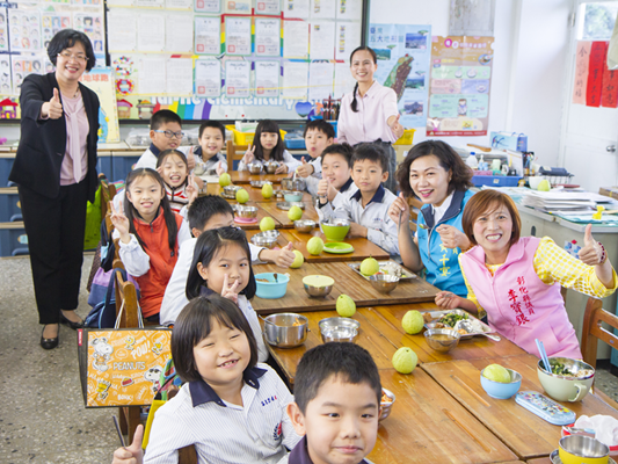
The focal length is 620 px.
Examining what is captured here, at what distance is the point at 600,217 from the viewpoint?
3281mm

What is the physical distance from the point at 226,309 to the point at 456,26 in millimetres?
5395

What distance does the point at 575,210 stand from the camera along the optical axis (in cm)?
350

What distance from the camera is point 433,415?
1.49 m

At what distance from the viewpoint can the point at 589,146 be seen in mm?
6098

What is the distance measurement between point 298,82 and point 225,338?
464 cm

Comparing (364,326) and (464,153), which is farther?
(464,153)

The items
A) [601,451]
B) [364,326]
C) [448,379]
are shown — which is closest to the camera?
[601,451]

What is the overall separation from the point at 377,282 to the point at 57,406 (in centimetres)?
161

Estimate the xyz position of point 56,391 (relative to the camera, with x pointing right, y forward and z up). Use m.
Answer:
(-1.21, 2.93, -0.76)

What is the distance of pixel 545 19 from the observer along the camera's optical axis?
6.20 meters

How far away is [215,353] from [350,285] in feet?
3.22

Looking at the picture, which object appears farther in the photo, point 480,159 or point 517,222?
point 480,159

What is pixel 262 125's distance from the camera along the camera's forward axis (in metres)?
4.76

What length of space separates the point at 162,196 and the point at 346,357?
1.82m

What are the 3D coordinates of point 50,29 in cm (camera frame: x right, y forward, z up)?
(-215, 511, 168)

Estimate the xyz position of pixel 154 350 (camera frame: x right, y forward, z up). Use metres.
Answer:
(-0.51, 2.04, -0.39)

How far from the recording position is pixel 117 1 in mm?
5209

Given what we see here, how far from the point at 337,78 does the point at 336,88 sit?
0.32 feet

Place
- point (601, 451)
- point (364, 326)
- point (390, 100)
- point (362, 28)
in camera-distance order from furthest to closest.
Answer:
point (362, 28) → point (390, 100) → point (364, 326) → point (601, 451)

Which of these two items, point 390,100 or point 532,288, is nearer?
point 532,288

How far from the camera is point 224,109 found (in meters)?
5.71

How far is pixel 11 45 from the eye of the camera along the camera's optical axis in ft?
16.6
